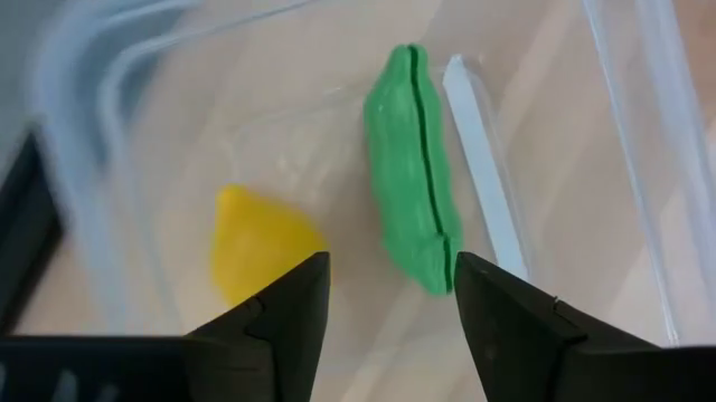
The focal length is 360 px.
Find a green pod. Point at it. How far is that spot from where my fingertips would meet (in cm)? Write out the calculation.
Where the fingertips would meet: at (394, 268), depth: about 11.0 cm
Green pod: at (401, 106), depth: about 13.2 cm
Forward = object depth - fingertip depth = 13.2 - 11.0 = 2.2 cm
Right of the fingertips: about 0.4 cm
Down from the fingertips: about -5.5 cm
Total distance = sqrt(forward^2 + right^2 + down^2) = sqrt(2.2^2 + 0.4^2 + (-5.5)^2) = 5.9 cm
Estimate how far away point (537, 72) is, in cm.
16.8
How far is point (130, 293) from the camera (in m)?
0.158
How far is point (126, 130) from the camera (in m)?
0.157
